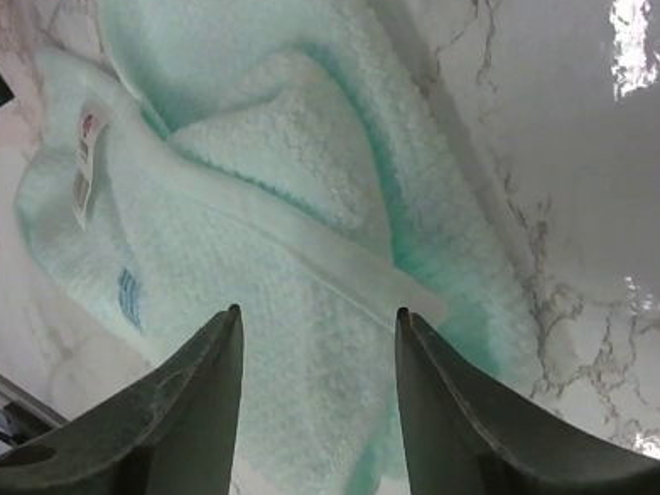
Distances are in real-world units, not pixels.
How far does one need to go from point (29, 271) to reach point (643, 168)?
15.40 inches

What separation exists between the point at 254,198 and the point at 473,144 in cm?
5.9

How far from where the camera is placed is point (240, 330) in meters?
0.14

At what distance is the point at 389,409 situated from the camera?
15.9 cm

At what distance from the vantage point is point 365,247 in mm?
162

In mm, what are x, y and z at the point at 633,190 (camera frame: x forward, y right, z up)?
(137, 63, 12)

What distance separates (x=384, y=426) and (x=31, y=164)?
243 mm

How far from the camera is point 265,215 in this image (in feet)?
0.57

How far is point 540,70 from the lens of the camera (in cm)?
14.0

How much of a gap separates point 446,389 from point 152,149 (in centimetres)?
14.1

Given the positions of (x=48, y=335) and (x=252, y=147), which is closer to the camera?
(x=252, y=147)

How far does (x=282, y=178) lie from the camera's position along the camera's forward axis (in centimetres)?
16.8

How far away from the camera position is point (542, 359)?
170 millimetres

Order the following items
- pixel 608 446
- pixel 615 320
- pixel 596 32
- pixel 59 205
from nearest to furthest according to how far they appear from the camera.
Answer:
1. pixel 608 446
2. pixel 596 32
3. pixel 615 320
4. pixel 59 205

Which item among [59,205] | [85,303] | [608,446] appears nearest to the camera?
[608,446]

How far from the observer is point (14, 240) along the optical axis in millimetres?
423

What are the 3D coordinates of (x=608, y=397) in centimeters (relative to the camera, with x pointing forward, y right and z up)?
(16.1, 6.8, -3.6)

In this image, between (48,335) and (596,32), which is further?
(48,335)

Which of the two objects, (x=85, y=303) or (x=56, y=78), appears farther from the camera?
(x=56, y=78)

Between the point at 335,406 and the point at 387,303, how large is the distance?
3.0cm

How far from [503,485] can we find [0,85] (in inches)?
8.92

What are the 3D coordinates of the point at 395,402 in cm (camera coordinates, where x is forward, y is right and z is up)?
(15.9, 1.6, -3.7)

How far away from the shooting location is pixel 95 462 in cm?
6.9
